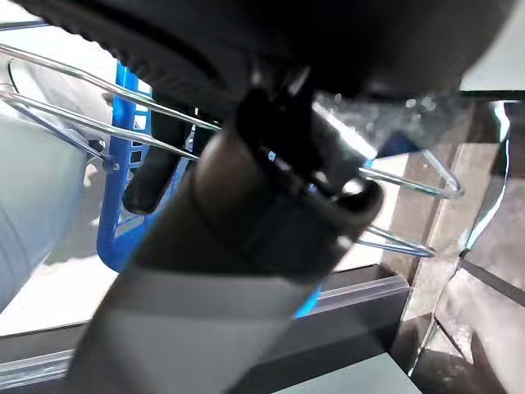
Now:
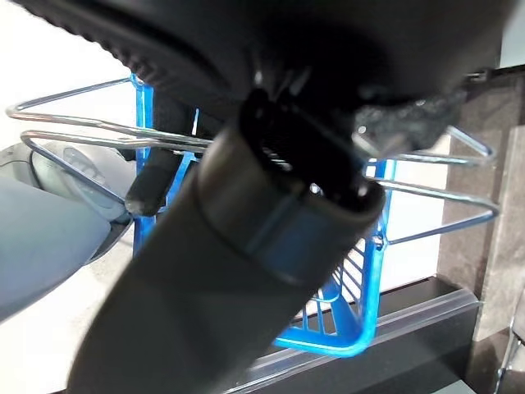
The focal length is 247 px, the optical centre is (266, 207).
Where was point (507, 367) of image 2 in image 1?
[425, 346]
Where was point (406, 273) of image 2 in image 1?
[355, 258]
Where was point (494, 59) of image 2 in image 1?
[456, 80]
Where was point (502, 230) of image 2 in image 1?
[437, 229]
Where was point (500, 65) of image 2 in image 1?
[461, 86]
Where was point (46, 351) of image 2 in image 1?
out of view
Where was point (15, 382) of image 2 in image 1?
out of view
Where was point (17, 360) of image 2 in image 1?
out of view
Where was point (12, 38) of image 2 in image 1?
out of view
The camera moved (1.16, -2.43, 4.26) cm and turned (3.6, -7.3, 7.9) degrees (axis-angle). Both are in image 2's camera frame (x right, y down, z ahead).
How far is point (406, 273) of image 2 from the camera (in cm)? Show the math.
Match in image 1: (355, 258)
Lens distortion: small
With the camera's turn undone = (355, 258) rotated by (-3.6, 7.3, -7.9) degrees = (402, 262)
Parallax in y = 262 - 273 = -11 px
Pixels from centre = 262 - 207 = 55 px
Depth = (focal length · move down - pixels from centre · move ahead) / parallax = (247 · (-2.43) - 55 · 4.26) / (-11) = (-600.21 - 234.3) / (-11) = -834.51 / (-11) = 75.9 cm
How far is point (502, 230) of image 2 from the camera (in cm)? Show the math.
Match in image 1: (437, 229)
Lens distortion: small
With the camera's turn undone = (437, 229) rotated by (-3.6, 7.3, -7.9) degrees = (492, 219)
Parallax in y = 219 - 230 = -11 px
Pixels from centre = 219 - 207 = 12 px
Depth = (focal length · move down - pixels from centre · move ahead) / parallax = (247 · (-2.43) - 12 · 4.26) / (-11) = (-600.21 - 51.12) / (-11) = -651.33 / (-11) = 59.2 cm
